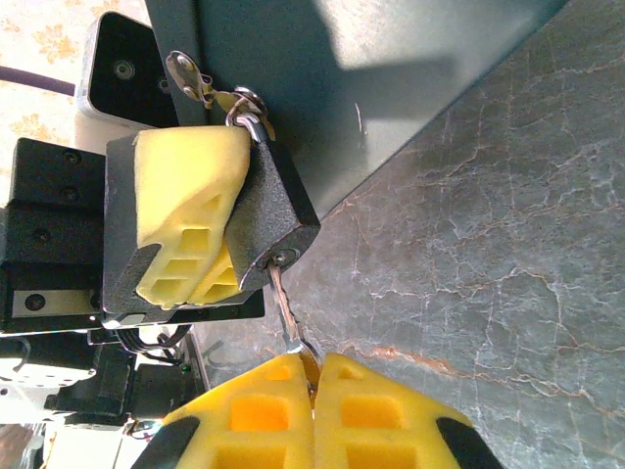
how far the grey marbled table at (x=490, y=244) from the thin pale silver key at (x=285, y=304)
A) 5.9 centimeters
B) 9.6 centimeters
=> B
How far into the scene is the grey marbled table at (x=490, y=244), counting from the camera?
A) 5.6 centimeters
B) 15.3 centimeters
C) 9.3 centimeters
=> B
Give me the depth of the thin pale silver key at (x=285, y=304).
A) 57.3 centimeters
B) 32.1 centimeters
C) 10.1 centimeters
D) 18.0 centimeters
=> C
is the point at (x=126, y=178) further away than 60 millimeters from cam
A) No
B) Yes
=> B
